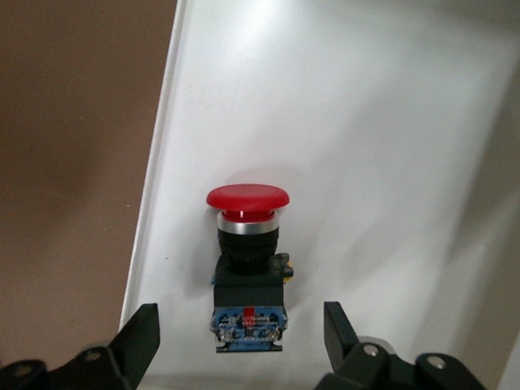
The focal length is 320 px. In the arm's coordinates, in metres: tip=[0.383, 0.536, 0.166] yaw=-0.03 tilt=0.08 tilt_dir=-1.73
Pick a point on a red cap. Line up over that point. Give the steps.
Red cap: at (242, 202)
Going straight down, the gripper lands at: (241, 310)
Error right in the image ≈ 0.002 m
Error up in the image ≈ 0.059 m
Image right, in the arm's axes = (cos(yaw), sin(yaw)) = (cos(-0.03), sin(-0.03)) = (1.000, -0.030)
Image up, in the arm's axes = (-sin(yaw), cos(yaw)) = (0.030, 1.000)
Move = error right * image right + error up * image up = 0.002 * (1.000, -0.030) + 0.059 * (0.030, 1.000) = (0.004, 0.059) m
Goal = tip + move = (0.383, 0.536) + (0.004, 0.059) = (0.387, 0.595) m
Distance to move = sqrt(0.004^2 + 0.059^2) = 0.059 m
Lined up before moving (within 0.02 m)? 0.059 >= 0.02, so no
